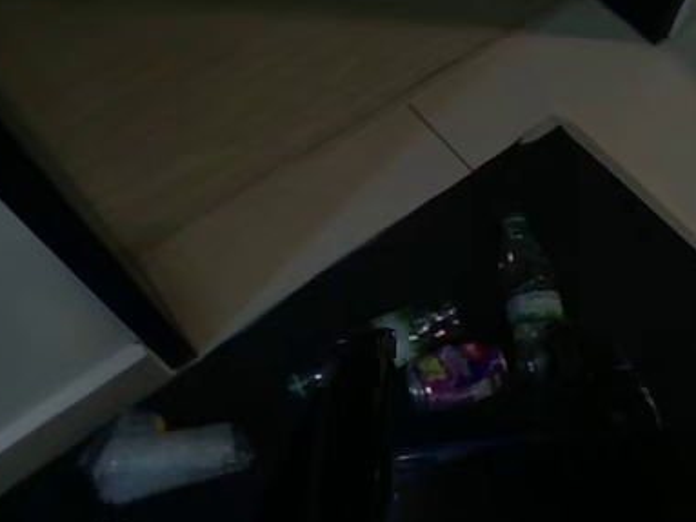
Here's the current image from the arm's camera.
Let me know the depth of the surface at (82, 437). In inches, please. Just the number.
32.9
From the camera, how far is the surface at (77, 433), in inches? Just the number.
32.5
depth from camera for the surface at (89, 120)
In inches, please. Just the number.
41.4
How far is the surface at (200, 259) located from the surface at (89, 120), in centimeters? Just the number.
28.4
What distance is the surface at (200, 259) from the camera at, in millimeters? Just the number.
932
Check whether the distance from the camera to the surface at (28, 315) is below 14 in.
no
